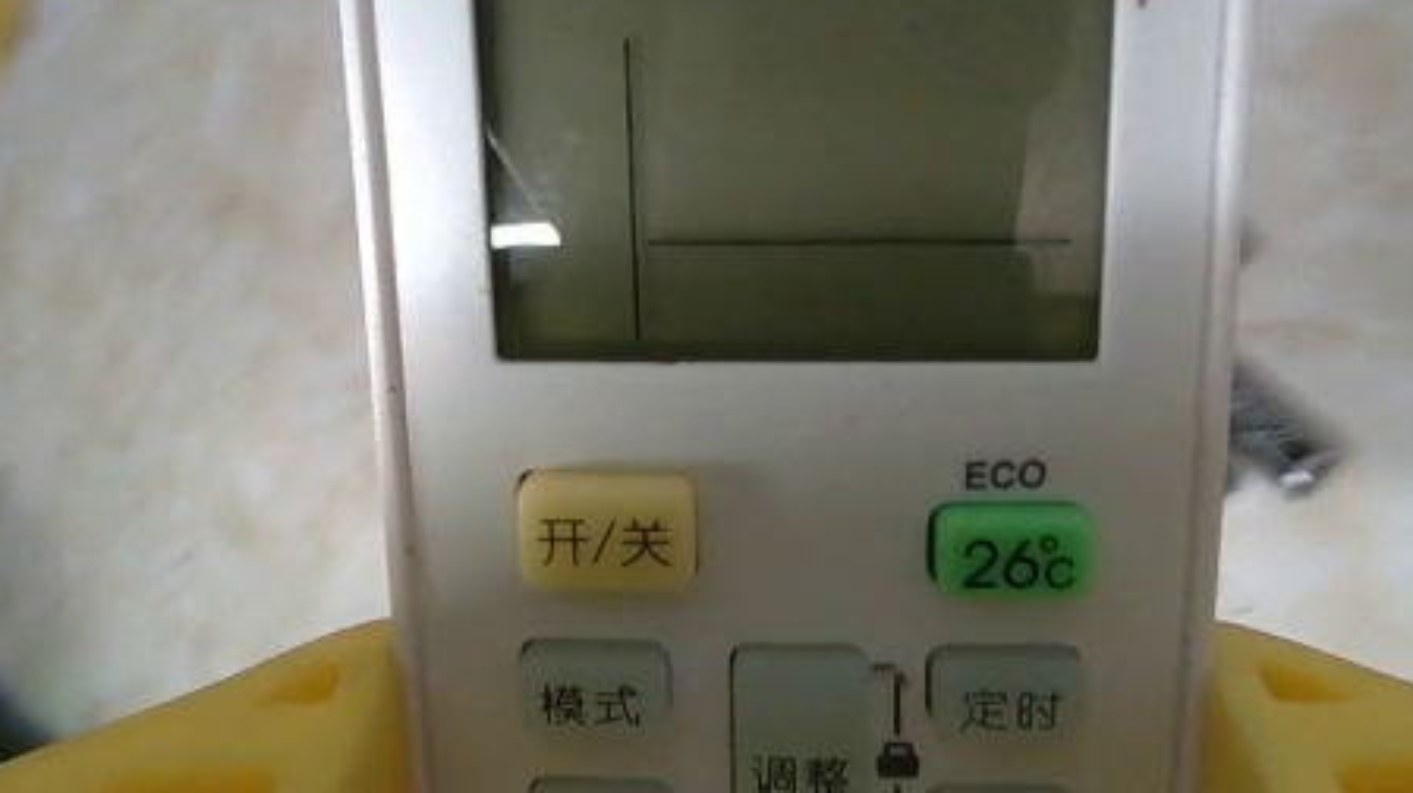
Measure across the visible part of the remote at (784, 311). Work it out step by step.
Actual size ~ 5.4 cm
Opposite edges: (369, 311), (1232, 311)
Size in the image = 1232 - 369 = 863 px
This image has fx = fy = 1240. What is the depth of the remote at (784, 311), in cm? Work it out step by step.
Distance from the camera = focal length * actual size / size in the image = 1240 * 5.4 / 863 = 7.8 cm
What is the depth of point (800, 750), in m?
0.08
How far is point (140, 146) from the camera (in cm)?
47.1
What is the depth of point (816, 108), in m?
0.07
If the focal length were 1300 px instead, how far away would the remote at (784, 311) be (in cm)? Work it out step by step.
Distance from the camera = focal length * actual size / size in the image = 1300 * 5.4 / 863 = 8.1 cm
